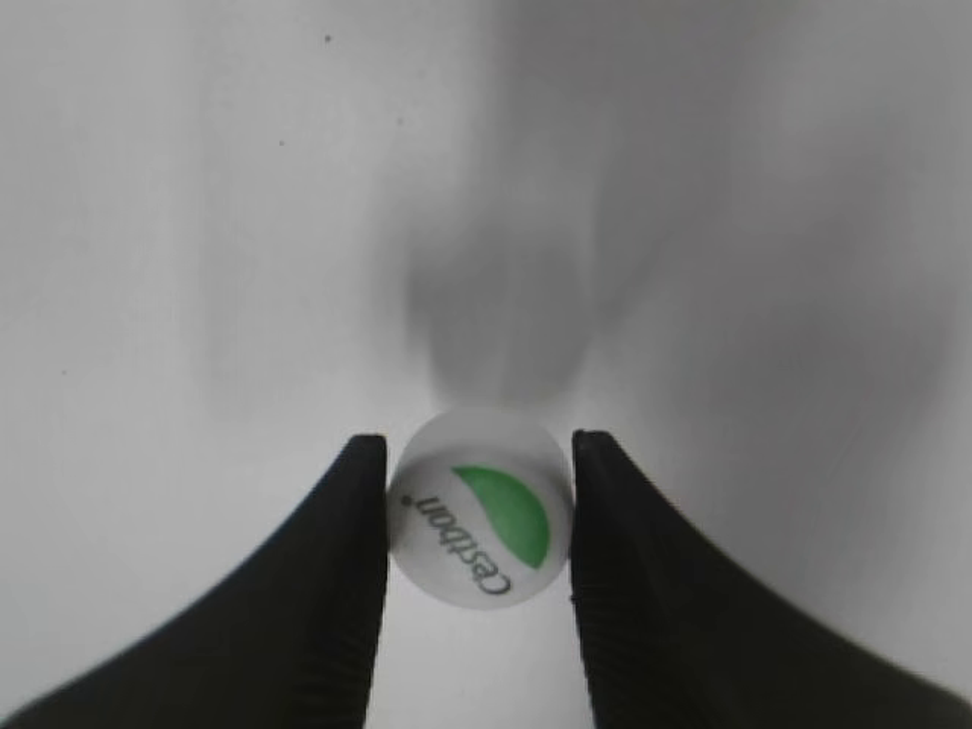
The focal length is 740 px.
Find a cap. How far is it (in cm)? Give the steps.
Location: (479, 524)
Edges: (479, 410), (479, 609)
Size in pixels = 609 − 410 = 199 px
True size ≈ 3.0 cm
Distance = focal length × true size / size in pixels = 740 × 3.0 / 199 = 11.2 cm
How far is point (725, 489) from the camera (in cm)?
15.6
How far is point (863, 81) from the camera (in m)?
0.128
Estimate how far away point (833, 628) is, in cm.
16.7
